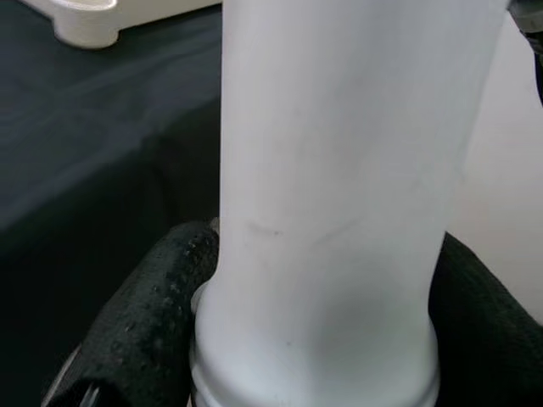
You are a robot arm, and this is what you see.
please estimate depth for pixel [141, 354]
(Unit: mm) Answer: 53 mm
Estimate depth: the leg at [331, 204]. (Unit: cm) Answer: 5.4 cm
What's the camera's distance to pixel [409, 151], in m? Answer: 0.056 m
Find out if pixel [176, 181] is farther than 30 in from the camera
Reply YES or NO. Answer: NO
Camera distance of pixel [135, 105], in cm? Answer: 34.2 cm
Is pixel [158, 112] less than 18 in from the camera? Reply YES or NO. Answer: YES
